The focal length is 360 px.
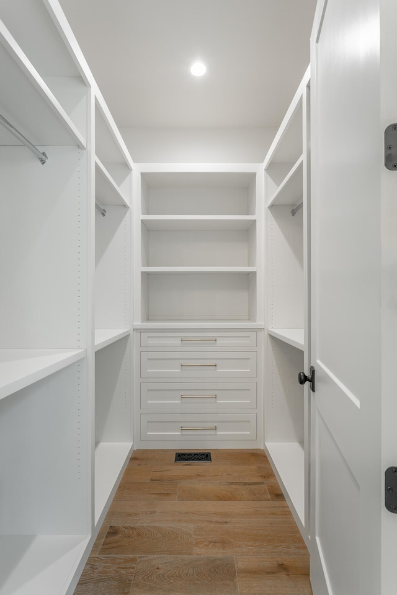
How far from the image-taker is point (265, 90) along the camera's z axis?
2.61 m

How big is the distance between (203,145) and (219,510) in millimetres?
2751

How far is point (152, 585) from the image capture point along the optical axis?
1411mm

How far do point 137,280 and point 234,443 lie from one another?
1.41 m

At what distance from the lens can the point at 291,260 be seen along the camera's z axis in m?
2.71

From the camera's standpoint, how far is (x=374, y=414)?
0.68m

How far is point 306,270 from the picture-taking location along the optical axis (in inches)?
59.7

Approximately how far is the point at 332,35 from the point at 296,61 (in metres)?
1.51

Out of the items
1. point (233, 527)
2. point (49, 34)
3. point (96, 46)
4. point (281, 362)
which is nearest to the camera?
point (49, 34)

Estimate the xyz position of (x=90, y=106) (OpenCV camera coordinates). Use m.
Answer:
(-0.47, -0.83, 1.58)

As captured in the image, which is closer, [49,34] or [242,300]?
[49,34]

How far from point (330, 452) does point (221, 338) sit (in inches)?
64.4

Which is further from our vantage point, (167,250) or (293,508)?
(167,250)

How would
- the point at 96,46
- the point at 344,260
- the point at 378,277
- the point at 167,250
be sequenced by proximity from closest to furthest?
the point at 378,277 → the point at 344,260 → the point at 96,46 → the point at 167,250

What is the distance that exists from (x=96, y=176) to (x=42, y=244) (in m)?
0.64

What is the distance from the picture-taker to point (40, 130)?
4.60 ft

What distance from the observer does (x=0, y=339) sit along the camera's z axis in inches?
59.8

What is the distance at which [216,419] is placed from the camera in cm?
270

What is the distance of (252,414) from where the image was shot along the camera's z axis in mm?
2703

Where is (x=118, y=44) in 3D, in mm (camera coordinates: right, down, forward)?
(-470, -1483, 2135)

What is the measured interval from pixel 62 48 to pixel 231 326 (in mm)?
1891

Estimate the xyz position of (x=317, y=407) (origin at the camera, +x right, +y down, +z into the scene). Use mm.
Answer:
(412, 382, 1265)

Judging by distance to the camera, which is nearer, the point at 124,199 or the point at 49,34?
the point at 49,34
